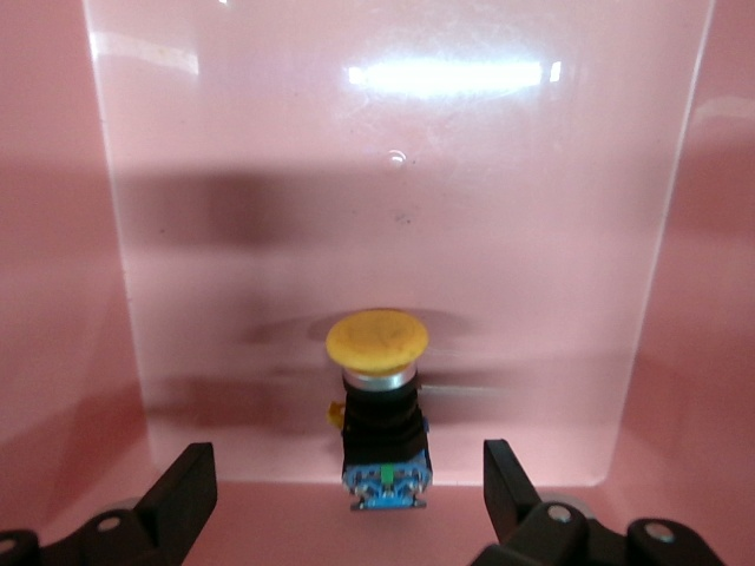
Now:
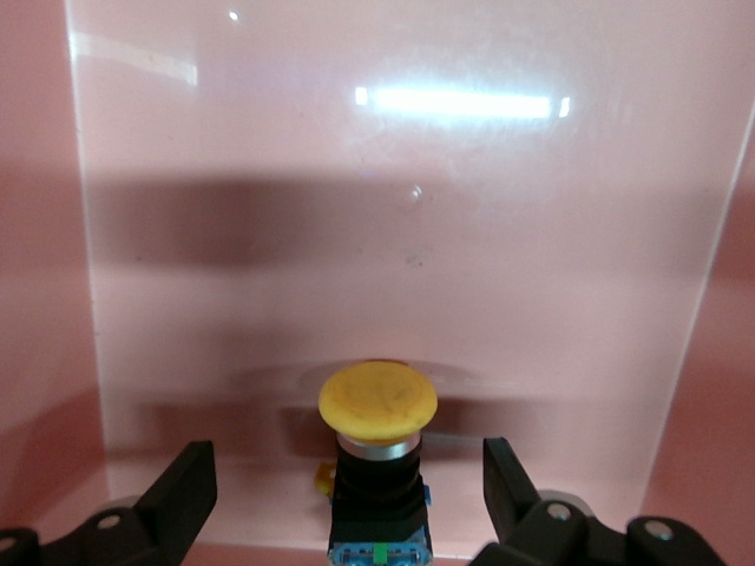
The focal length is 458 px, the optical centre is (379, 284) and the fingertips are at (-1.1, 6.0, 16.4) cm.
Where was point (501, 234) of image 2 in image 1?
[478, 190]
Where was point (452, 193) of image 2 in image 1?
[432, 157]
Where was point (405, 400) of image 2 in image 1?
[400, 337]
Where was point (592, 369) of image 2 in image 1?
[565, 318]
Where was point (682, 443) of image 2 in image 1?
[647, 390]
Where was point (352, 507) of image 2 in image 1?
[360, 434]
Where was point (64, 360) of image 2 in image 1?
[102, 330]
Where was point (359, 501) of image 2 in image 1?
[366, 429]
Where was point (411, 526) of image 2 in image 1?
[412, 448]
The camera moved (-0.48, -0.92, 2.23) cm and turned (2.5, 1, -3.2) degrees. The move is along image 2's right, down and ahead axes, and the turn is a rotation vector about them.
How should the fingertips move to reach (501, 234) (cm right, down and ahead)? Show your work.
In image 1: (478, 190)
Lens distortion: small
Corrected for the turn = (478, 190) rotated by (-2.5, -1, 3.2) degrees = (473, 216)
Parallax in x = 473 - 501 = -28 px
Pixels from centre = 473 - 379 = 94 px
Depth = (focal length * move right - pixels from centre * move ahead) / parallax = (458 * (-0.48) - 94 * 2.23) / (-28) = (-219.84 - 209.62) / (-28) = -429.46 / (-28) = 15.3 cm
Right of the camera = (x - centre x) * depth / focal length = (501 - 379) * 15.3 / 458 = 4.1 cm
Down from the camera = (y - centre y) * depth / focal length = (234 - 284) * 15.3 / 458 = -1.7 cm
Offset = (right, down, depth) - fingertips = (4.1, -1.7, 15.3) - (-1.1, 6.0, 16.4) = (5.2, -7.7, -1.1) cm
Would closing now pinch that exact spot? no
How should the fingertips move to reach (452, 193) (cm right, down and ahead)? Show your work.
In image 1: (432, 157)
Lens distortion: small
Corrected for the turn = (432, 157) rotated by (-2.5, -1, 3.2) degrees = (430, 181)
Parallax in x = 430 - 452 = -22 px
Pixels from centre = 430 - 379 = 51 px
Depth = (focal length * move right - pixels from centre * move ahead) / parallax = (458 * (-0.48) - 51 * 2.23) / (-22) = (-219.84 - 113.73) / (-22) = -333.57 / (-22) = 15.2 cm
Right of the camera = (x - centre x) * depth / focal length = (452 - 379) * 15.2 / 458 = 2.4 cm
Down from the camera = (y - centre y) * depth / focal length = (193 - 284) * 15.2 / 458 = -3.0 cm
Offset = (right, down, depth) - fingertips = (2.4, -3.0, 15.2) - (-1.1, 6.0, 16.4) = (3.5, -9.0, -1.2) cm
Would closing now pinch that exact spot? no
